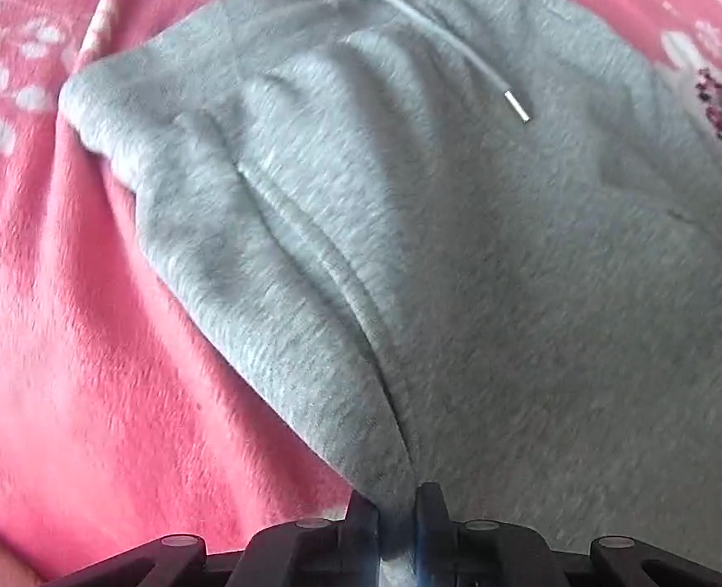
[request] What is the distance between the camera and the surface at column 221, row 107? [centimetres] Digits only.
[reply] 22.3
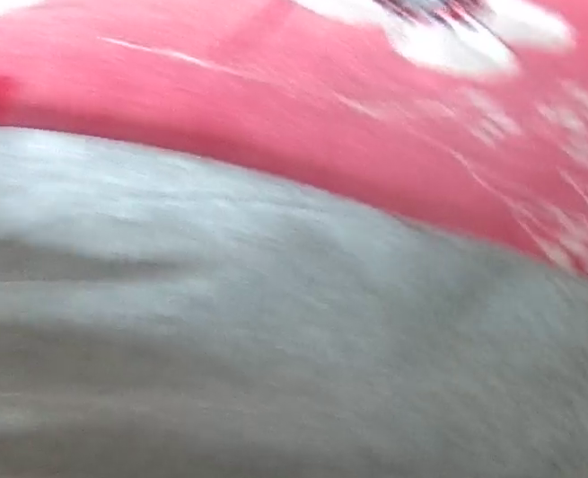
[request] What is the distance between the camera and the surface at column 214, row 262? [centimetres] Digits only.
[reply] 27.2
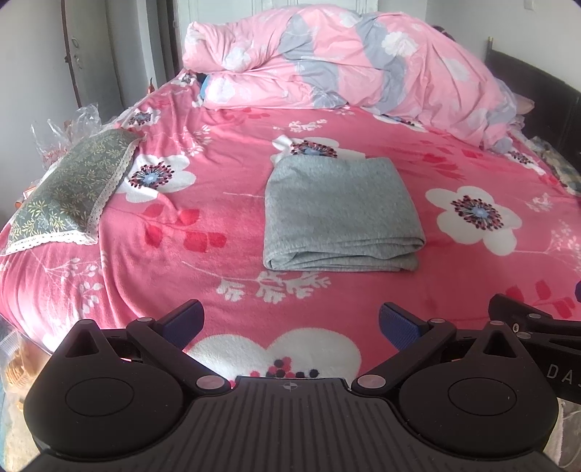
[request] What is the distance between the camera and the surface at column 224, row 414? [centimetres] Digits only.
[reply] 5.0
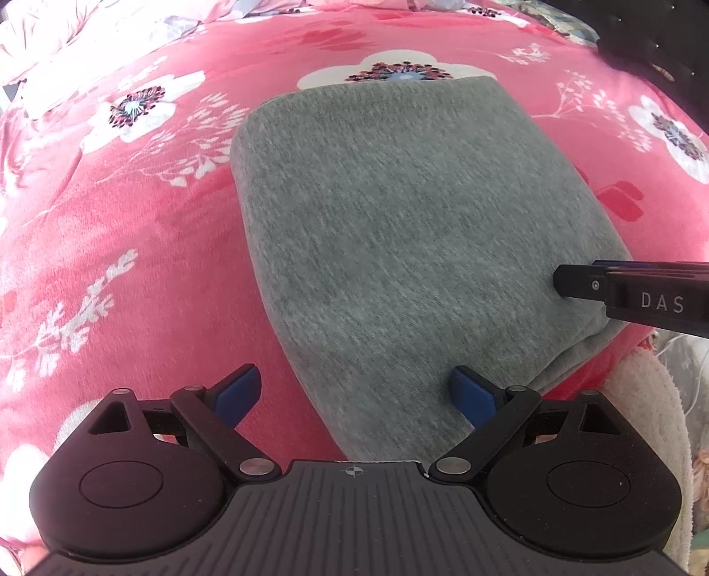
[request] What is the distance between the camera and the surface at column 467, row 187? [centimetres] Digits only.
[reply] 18.5
